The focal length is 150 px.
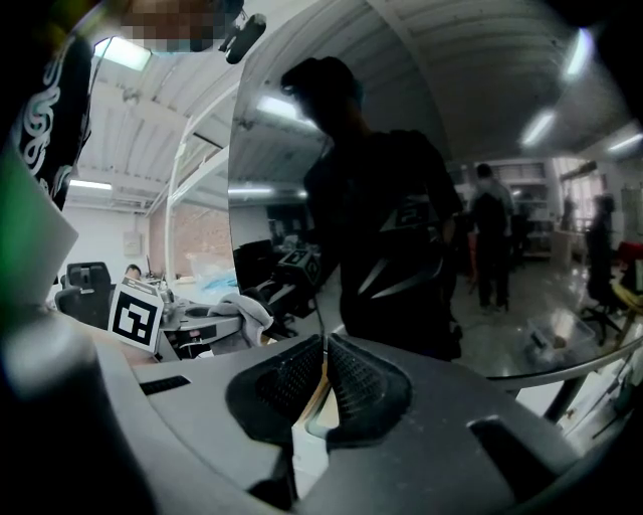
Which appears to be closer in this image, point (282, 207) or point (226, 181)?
point (282, 207)

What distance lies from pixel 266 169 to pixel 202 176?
16.37 inches

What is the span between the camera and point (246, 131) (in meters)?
0.194

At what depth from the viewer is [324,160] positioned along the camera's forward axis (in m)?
0.137

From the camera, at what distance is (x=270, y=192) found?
7.06 inches

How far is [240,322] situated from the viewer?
0.677 feet

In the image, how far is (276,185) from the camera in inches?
6.80

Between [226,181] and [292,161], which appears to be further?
[226,181]

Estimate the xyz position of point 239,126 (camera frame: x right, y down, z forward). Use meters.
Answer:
(-0.155, -0.240, 0.203)

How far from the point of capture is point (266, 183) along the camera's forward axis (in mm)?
181

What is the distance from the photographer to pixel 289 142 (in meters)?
0.154

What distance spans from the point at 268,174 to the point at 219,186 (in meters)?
0.496

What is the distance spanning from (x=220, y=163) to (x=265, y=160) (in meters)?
0.321

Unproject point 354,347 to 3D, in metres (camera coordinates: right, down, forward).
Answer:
(0.018, 0.055, 0.086)

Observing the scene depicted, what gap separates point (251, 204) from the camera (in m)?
0.201

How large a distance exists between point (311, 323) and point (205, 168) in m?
0.563

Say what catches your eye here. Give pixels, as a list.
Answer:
- panel (402,152)

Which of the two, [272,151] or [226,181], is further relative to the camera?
[226,181]
